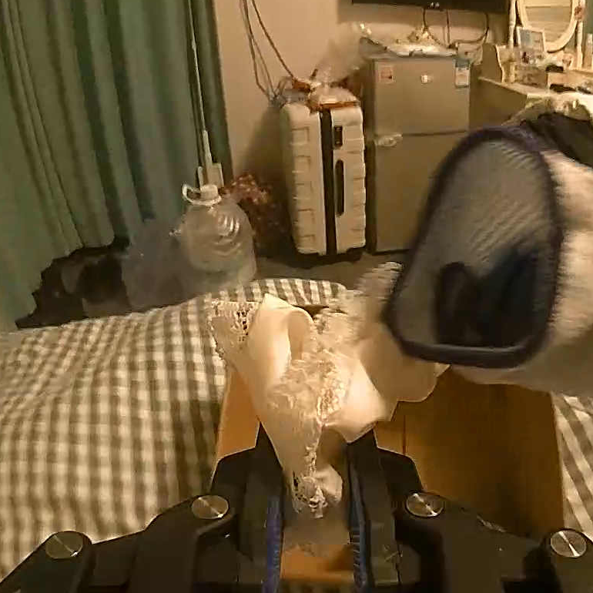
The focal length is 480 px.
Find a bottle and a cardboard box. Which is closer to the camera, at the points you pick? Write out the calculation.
Bottle: at (215, 232), depth: about 151.9 cm
Cardboard box: at (484, 447), depth: about 35.7 cm
Comparison: 35.7 < 151.9
Closer: cardboard box
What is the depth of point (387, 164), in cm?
174.8
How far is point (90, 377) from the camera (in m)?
0.41
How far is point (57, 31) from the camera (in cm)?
156.4
